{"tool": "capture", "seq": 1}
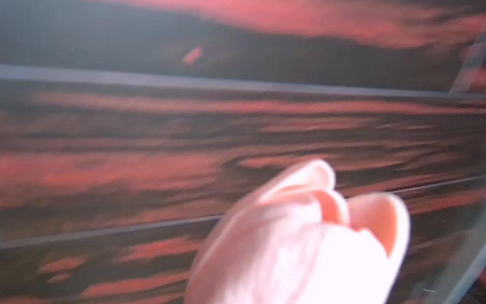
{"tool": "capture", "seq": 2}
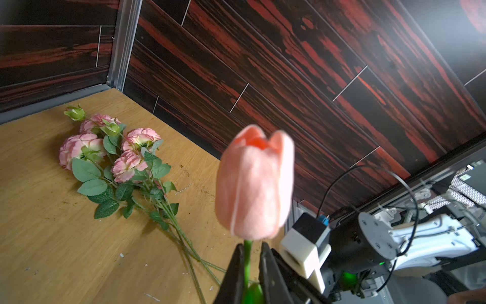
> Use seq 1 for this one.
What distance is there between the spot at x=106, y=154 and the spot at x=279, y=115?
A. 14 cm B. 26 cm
A. 14 cm
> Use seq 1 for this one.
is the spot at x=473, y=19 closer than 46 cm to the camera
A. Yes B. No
A. Yes
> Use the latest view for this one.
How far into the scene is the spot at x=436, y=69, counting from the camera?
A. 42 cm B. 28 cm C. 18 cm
A. 42 cm
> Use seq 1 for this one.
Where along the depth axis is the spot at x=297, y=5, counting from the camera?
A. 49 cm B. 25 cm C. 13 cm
B. 25 cm
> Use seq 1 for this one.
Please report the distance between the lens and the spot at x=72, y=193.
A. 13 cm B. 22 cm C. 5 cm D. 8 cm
B. 22 cm
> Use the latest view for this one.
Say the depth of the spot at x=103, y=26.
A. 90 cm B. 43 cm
B. 43 cm
